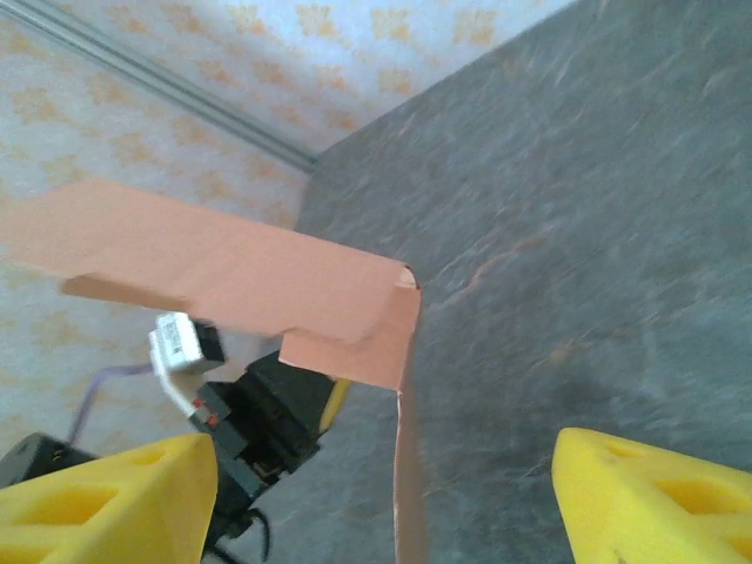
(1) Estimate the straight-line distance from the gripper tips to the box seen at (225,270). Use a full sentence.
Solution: The gap between the jaw tips and the box seen at (225,270) is about 0.100 m.
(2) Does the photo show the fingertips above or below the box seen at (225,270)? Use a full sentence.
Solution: In the photo, the fingertips are below the box seen at (225,270).
